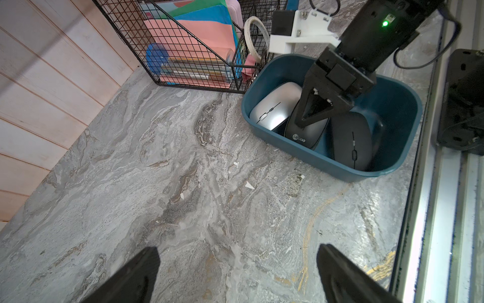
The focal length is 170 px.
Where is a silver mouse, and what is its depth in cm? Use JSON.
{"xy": [275, 110], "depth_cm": 30.0}
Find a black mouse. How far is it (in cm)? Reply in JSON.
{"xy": [352, 141], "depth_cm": 27.1}
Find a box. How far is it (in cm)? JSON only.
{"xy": [327, 162], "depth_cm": 23.6}
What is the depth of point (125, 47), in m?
0.505
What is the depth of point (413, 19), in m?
0.157
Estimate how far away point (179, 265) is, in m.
0.277
